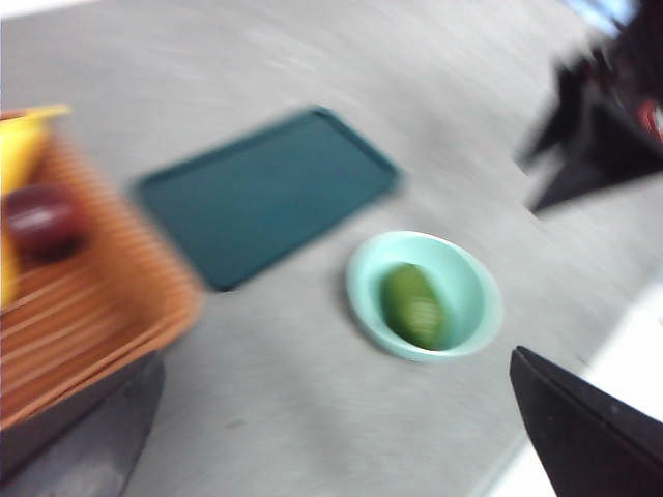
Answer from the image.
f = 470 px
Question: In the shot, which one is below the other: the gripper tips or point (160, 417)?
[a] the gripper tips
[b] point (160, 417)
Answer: b

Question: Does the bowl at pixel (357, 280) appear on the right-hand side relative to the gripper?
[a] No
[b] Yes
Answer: b

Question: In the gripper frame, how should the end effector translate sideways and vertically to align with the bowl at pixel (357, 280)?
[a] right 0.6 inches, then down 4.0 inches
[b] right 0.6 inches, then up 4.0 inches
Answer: a

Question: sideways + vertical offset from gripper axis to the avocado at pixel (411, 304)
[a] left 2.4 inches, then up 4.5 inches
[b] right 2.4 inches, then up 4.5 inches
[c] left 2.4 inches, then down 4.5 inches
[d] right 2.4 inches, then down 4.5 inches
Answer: d

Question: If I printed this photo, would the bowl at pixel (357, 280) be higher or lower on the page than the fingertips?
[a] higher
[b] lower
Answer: a

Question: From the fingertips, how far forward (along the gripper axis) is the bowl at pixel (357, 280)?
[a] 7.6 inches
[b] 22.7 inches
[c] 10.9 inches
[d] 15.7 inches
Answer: c

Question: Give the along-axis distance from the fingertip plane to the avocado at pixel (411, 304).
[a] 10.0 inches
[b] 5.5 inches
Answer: a

